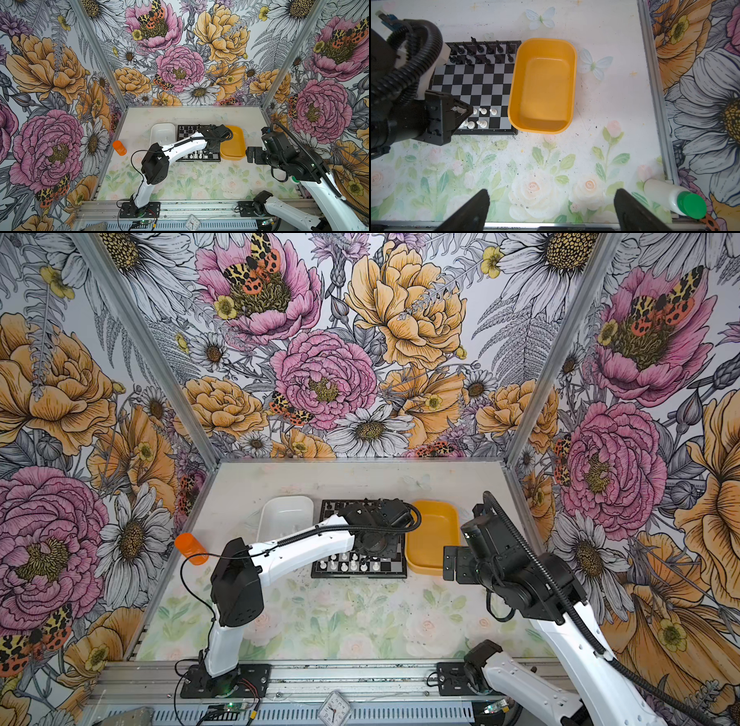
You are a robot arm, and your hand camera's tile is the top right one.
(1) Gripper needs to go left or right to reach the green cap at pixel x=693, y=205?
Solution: Right
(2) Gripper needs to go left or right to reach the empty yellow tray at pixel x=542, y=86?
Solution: Left
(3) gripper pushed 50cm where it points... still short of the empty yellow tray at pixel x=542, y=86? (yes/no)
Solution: No
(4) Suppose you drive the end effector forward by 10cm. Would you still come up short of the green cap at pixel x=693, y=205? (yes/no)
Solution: No
